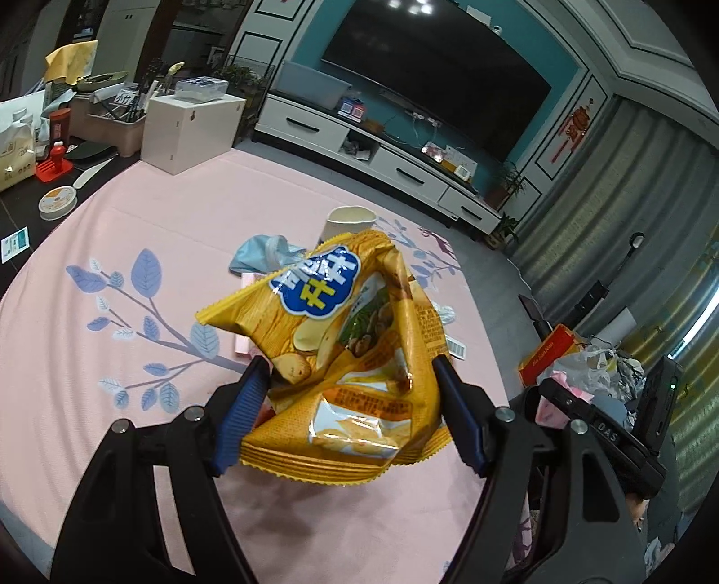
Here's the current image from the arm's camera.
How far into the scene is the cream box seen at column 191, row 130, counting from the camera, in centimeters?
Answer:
33.8 cm
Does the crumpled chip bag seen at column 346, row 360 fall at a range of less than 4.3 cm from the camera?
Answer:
nope
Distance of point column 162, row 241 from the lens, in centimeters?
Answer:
27.4 cm
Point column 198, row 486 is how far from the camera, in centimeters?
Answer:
4.3 cm
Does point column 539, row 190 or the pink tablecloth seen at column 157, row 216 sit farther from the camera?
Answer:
point column 539, row 190
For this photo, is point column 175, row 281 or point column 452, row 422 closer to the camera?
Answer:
point column 452, row 422
